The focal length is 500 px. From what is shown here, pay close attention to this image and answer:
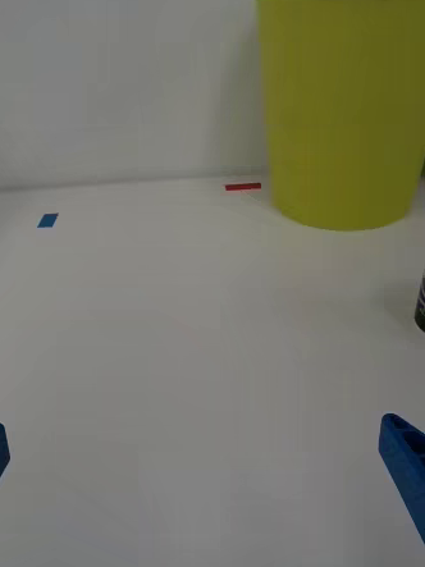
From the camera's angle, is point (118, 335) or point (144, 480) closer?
point (144, 480)

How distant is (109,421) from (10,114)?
1.541 feet

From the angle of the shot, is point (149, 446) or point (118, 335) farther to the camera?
point (118, 335)

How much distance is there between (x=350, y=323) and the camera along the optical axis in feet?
1.346

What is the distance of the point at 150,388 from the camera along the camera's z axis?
1.186ft

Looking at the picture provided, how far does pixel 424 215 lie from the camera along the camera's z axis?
1.834 feet

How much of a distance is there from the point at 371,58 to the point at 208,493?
14.63 inches

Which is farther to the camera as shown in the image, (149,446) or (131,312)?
(131,312)

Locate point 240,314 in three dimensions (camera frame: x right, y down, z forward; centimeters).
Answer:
(2.3, 2.6, 43.2)

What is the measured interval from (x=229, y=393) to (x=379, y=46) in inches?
12.31

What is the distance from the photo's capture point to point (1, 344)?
1.363 ft

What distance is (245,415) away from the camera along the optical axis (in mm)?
333

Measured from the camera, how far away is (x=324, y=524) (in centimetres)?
26.6

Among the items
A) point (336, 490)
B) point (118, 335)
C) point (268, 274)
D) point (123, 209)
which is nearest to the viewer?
point (336, 490)

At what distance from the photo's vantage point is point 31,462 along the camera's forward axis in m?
0.310

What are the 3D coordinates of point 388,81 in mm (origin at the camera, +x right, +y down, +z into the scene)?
(154, -177, 446)

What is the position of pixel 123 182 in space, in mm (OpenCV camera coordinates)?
(-123, -139, 692)

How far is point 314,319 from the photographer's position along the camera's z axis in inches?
16.47

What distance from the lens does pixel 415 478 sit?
12.1 centimetres

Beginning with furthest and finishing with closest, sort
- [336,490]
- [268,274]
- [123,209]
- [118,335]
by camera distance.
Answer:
1. [123,209]
2. [268,274]
3. [118,335]
4. [336,490]

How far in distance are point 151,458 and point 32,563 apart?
8.6cm

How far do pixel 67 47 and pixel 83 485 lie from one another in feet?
1.667

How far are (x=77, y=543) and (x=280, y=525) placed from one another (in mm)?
110
